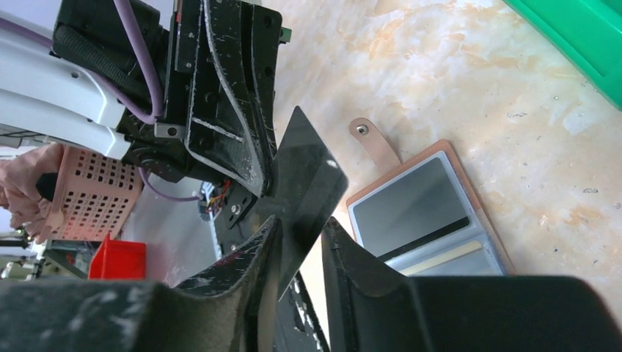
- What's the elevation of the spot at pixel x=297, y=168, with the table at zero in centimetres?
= 13.1
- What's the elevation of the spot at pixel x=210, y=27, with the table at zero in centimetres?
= 16.5
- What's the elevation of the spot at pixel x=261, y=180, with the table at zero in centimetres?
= 13.1
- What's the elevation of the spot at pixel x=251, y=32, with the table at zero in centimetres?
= 14.1
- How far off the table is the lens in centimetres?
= 22.0
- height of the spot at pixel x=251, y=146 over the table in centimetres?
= 13.6
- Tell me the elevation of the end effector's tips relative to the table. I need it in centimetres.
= 12.1
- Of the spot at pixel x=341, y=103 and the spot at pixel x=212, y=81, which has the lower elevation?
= spot at pixel x=341, y=103
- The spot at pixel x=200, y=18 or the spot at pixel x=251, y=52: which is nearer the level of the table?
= spot at pixel x=251, y=52
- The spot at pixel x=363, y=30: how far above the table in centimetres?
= 0.0
